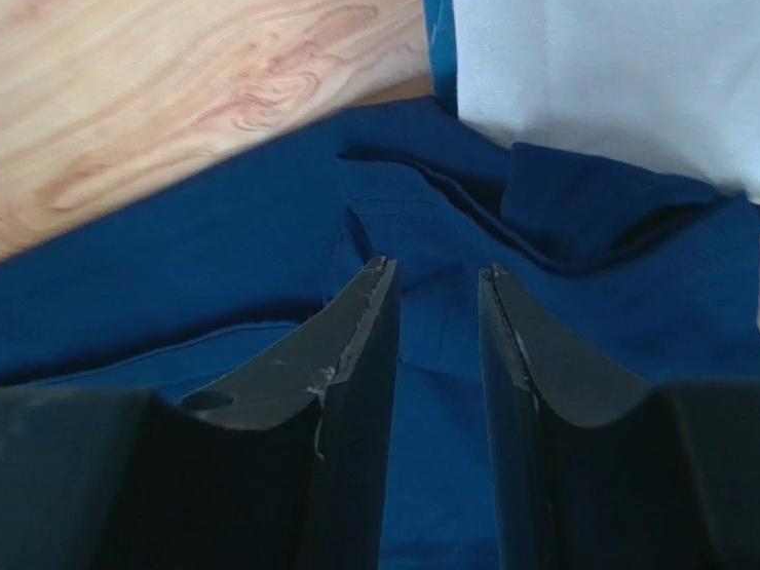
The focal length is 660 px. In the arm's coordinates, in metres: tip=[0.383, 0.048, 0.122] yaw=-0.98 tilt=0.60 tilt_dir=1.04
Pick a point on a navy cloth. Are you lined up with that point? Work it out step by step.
Navy cloth: at (155, 296)
Going straight down, the gripper lands at: (500, 179)
Error right in the image ≈ -0.181 m
Error up in the image ≈ -0.089 m
Image right, in the arm's axes = (cos(yaw), sin(yaw)) = (cos(-0.98), sin(-0.98)) = (0.557, -0.830)
Image up, in the arm's axes = (-sin(yaw), cos(yaw)) = (0.830, 0.557)
Move = error right · image right + error up · image up = -0.181 · (0.557, -0.830) + (-0.089) · (0.830, 0.557) = (-0.175, 0.101) m
Target = tip + move = (0.383, 0.048) + (-0.175, 0.101) = (0.208, 0.149) m
Distance to move = √((-0.175)² + 0.101²) = 0.202 m
Lined up (within 0.02 m)? 0.202 ≥ 0.02, so no
